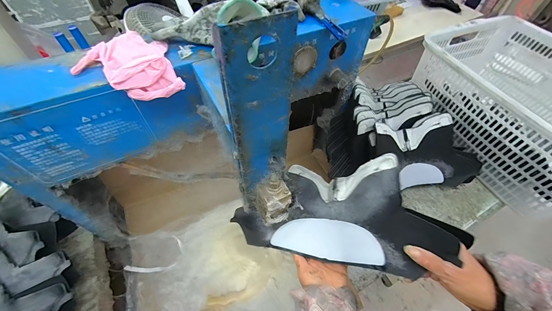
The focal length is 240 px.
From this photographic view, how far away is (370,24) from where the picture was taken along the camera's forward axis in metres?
0.47

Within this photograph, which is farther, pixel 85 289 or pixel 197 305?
pixel 197 305

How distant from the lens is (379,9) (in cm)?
63.0

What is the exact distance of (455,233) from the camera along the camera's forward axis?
338mm

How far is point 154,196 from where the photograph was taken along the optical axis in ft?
2.24

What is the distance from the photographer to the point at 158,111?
39.4cm

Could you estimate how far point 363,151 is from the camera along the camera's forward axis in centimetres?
58.8

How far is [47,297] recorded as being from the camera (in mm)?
414

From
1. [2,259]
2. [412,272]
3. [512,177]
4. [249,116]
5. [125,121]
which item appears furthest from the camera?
[512,177]

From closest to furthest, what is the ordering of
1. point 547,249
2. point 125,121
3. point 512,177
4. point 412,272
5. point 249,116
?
1. point 249,116
2. point 412,272
3. point 125,121
4. point 512,177
5. point 547,249

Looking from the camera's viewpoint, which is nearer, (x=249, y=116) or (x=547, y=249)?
(x=249, y=116)

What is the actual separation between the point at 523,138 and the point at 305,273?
1.932 ft

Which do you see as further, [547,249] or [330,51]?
[547,249]

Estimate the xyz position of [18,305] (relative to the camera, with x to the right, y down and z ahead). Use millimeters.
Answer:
(-439, 256, 411)

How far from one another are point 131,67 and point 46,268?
405 mm

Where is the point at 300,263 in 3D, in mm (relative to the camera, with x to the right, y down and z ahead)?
(42, 183, 408)

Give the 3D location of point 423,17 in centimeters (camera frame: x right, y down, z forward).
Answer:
(73.3, -68.8, 119.9)

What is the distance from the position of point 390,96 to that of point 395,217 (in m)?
0.44

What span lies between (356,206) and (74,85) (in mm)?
461

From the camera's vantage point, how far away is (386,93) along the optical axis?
27.66 inches

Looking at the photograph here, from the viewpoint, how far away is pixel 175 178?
42.8 centimetres

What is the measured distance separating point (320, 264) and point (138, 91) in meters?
0.40

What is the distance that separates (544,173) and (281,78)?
687 millimetres
